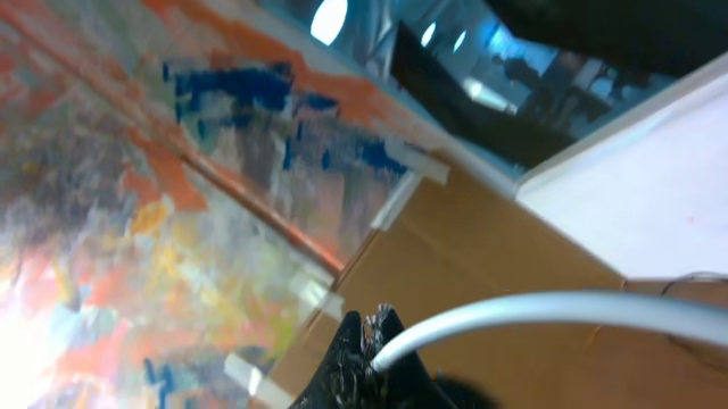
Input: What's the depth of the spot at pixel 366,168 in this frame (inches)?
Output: Around 41 in.
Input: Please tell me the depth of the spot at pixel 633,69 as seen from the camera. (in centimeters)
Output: Around 59 cm.
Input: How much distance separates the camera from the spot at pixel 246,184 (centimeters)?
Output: Around 102 cm.
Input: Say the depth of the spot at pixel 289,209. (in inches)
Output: Around 40 in.
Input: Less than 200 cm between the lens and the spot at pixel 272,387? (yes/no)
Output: Yes.
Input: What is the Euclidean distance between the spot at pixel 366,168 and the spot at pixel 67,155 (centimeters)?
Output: Around 83 cm.
